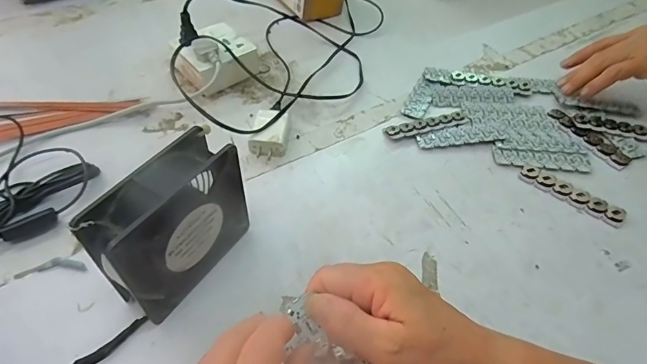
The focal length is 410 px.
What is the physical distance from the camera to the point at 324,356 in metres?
0.290

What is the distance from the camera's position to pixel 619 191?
441mm

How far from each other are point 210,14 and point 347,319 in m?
0.578

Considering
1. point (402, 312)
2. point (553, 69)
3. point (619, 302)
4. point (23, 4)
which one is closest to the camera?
point (402, 312)

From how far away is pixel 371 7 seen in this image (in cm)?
65.7

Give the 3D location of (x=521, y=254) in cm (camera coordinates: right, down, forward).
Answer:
(19.1, 7.0, 39.4)

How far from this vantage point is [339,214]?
415mm

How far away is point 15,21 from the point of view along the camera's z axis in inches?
24.52

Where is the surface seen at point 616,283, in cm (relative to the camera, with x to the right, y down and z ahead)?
(27.2, 9.4, 37.9)

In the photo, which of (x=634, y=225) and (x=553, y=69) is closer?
(x=634, y=225)

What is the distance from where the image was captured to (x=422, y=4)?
0.716 m

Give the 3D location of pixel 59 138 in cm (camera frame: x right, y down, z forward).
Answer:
(-30.0, -5.0, 46.5)

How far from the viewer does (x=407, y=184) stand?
449mm

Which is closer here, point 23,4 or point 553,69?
point 553,69

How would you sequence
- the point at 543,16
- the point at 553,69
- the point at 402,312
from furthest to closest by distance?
the point at 543,16, the point at 553,69, the point at 402,312

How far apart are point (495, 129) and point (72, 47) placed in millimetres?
593

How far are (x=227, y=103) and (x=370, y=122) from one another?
186 mm

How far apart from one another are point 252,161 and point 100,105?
0.211 metres

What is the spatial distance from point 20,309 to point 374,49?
527mm

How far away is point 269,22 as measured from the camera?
2.100ft

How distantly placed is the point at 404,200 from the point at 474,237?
78mm

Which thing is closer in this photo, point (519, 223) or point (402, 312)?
point (402, 312)

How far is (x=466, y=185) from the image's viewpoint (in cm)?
44.9
